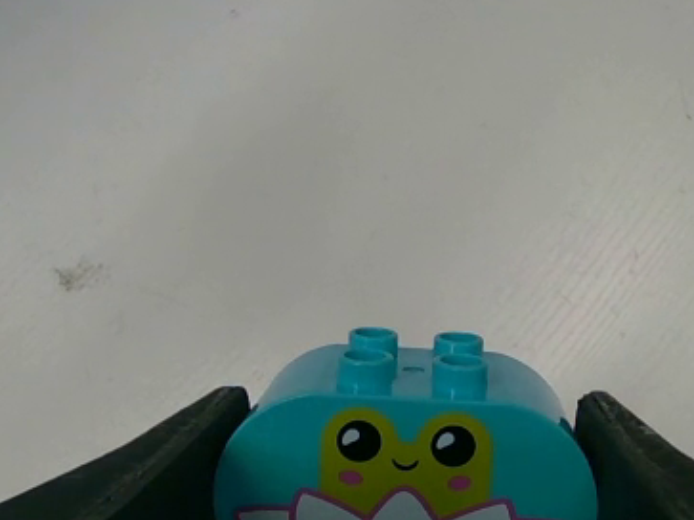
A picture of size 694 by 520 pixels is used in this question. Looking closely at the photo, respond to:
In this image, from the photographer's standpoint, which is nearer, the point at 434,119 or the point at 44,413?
the point at 44,413

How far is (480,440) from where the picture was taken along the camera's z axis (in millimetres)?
114

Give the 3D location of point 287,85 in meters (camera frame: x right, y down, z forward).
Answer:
(-0.026, -0.077, 0.345)

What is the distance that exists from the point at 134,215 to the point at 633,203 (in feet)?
0.693

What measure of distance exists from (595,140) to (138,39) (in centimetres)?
21.2

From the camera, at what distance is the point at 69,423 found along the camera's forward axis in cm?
30.2

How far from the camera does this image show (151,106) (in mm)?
349

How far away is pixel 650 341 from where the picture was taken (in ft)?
0.935

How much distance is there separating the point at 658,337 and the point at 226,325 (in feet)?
0.570

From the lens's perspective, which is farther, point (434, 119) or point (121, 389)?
point (434, 119)

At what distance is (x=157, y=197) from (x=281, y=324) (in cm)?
8.0

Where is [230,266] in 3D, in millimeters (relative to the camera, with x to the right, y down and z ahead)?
(-48, 3, 318)

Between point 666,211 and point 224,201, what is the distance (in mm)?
187

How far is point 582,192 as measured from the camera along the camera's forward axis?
12.25 inches

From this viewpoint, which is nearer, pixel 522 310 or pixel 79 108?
pixel 522 310

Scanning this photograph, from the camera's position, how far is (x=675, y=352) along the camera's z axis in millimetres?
282

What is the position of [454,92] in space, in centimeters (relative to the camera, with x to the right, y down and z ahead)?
(4.8, -7.4, 33.5)

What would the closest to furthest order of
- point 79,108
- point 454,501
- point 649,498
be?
1. point 649,498
2. point 454,501
3. point 79,108

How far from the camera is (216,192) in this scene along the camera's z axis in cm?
33.1

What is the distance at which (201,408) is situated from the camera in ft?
0.441

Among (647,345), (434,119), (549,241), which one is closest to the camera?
(647,345)

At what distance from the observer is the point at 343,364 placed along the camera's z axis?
0.398ft

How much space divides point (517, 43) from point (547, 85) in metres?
0.025
